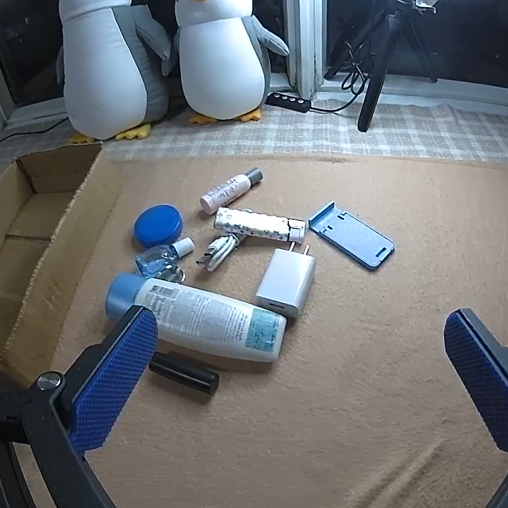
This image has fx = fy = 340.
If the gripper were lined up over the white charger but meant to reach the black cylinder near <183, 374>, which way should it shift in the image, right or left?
left

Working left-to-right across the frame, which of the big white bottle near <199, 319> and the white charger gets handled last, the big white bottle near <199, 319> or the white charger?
the white charger

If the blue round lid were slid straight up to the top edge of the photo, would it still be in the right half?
no

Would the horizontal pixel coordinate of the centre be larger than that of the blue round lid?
yes

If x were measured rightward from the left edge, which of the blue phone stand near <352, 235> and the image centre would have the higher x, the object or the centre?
the object

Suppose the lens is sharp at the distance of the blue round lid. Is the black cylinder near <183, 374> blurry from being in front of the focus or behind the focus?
in front of the focus

